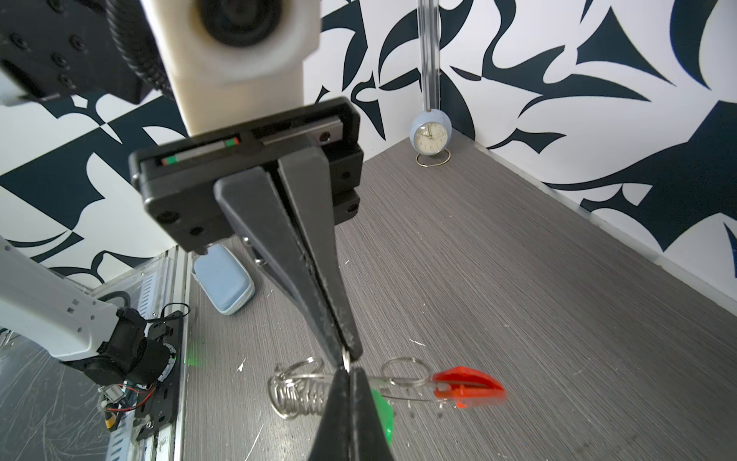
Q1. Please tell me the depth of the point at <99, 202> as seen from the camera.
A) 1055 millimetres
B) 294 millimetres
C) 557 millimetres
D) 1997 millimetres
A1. C

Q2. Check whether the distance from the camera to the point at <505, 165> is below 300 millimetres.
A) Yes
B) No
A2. B

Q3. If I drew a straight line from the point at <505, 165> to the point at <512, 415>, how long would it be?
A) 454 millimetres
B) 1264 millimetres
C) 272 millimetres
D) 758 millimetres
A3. A

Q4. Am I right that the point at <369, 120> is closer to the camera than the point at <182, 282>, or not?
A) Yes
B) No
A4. B

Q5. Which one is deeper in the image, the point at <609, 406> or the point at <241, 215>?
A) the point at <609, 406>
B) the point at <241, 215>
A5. A

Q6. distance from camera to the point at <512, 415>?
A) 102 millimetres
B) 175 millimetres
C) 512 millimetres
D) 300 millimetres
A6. D

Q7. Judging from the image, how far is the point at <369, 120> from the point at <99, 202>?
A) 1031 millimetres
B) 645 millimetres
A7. B

